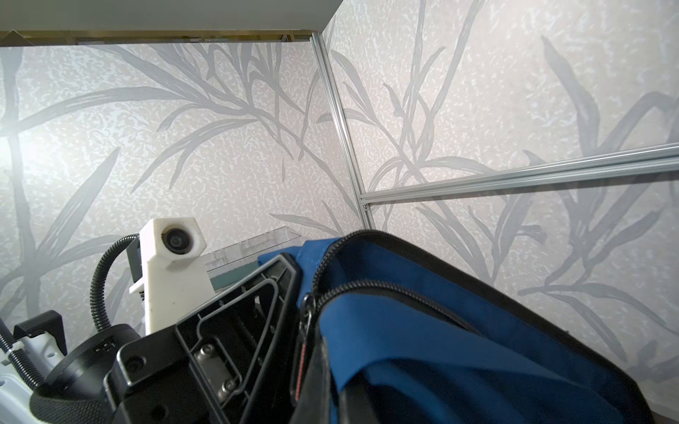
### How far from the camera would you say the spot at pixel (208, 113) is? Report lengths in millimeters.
674

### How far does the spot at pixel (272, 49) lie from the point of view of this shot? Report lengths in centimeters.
76.5

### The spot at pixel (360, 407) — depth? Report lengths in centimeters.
6.2

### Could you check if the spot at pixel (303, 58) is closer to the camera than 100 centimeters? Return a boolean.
True

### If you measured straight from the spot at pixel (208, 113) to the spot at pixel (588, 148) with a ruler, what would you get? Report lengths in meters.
0.829

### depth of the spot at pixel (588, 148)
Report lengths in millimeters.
385

